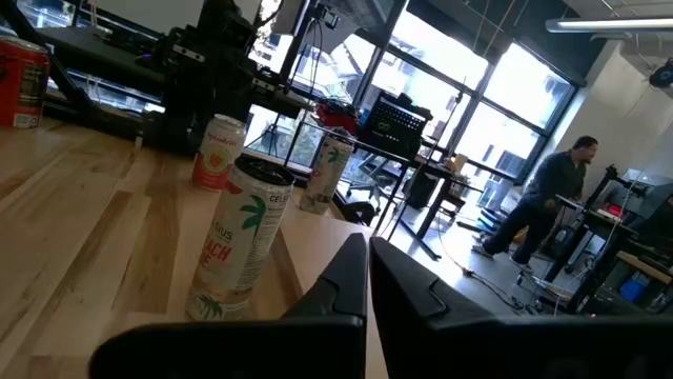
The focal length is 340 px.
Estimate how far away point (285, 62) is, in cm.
152.0
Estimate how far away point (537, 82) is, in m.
4.571
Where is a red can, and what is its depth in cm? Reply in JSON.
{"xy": [24, 57], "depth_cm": 46.9}
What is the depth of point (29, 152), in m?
0.463
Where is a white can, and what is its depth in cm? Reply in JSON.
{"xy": [334, 153], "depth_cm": 63.6}
